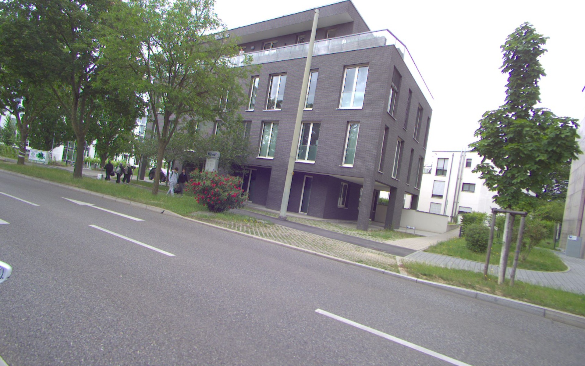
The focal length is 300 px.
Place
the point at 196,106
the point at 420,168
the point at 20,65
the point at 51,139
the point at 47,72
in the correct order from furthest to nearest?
the point at 51,139 > the point at 420,168 > the point at 47,72 > the point at 20,65 > the point at 196,106

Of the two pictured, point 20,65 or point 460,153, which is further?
point 460,153

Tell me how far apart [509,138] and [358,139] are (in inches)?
442

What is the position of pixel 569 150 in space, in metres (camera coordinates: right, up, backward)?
(5.69, 0.82, -6.21)

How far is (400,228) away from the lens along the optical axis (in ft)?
78.2

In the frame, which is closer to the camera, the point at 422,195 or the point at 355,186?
the point at 355,186

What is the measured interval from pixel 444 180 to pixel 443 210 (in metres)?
3.71

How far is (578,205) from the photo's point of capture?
690 inches

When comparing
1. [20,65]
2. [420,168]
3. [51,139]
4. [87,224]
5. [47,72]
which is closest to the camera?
[87,224]

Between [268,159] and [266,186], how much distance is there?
2562 millimetres

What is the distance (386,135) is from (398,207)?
606 cm

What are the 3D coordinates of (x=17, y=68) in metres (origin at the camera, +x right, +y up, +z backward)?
(-13.48, 5.75, -14.65)

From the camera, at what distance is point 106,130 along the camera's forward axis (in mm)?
38484

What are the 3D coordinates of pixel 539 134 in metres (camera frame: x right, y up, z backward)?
(5.59, 1.24, -6.84)

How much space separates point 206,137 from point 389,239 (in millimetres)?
13967

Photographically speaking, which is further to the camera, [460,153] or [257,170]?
[460,153]

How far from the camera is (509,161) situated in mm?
6939

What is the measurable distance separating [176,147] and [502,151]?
71.5ft

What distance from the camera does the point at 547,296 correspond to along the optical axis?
6.04 metres

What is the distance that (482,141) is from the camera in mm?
7312

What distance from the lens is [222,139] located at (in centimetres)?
2108

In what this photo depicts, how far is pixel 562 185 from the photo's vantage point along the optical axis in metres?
41.6

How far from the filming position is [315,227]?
13.7 meters
